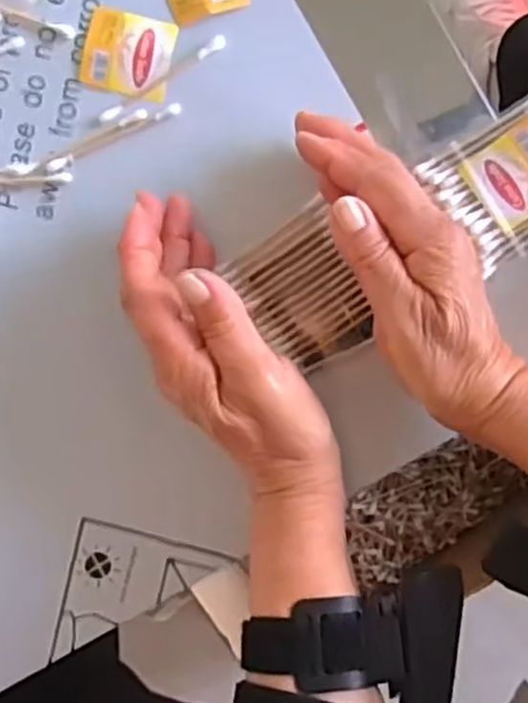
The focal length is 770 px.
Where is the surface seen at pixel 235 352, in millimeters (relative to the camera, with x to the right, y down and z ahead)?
(-11, 0, 320)

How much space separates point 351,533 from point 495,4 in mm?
555

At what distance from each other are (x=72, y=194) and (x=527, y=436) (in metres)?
0.254

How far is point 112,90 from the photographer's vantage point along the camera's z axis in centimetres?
38.9

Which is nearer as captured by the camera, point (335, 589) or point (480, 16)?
point (335, 589)

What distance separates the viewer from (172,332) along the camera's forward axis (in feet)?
1.085

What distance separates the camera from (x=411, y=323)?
305mm

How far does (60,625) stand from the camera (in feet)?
1.385

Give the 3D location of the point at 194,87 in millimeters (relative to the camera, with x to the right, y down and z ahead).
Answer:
(-34, -132, 383)

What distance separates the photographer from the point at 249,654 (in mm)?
329

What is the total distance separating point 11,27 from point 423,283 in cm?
25.0

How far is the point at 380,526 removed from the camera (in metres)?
0.794

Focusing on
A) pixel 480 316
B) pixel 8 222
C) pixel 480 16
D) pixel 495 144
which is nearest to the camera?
pixel 480 316

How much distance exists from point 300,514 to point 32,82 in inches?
10.03

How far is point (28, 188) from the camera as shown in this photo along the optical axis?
0.400m

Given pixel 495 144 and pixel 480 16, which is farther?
pixel 480 16

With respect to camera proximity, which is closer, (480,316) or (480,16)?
(480,316)

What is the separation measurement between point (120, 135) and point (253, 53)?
7.9cm

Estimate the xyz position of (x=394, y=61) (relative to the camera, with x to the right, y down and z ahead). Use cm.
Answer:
(6.4, -14.3, 36.9)

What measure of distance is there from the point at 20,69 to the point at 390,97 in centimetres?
18.8

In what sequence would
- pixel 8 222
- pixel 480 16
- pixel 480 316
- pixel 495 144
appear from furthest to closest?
pixel 480 16 → pixel 8 222 → pixel 495 144 → pixel 480 316

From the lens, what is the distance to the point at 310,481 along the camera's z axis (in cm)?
33.2

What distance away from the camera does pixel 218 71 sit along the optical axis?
1.249 feet
